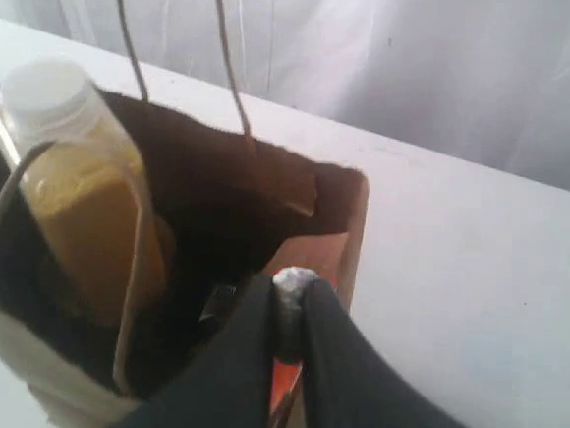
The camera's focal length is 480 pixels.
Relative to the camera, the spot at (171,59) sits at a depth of 81.0 cm.
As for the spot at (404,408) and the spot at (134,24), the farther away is the spot at (134,24).
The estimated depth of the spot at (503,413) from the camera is 44.0 cm.
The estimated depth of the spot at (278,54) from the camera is 72.8 cm.
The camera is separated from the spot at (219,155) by 29.3 cm.
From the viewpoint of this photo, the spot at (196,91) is 70.6 cm away.
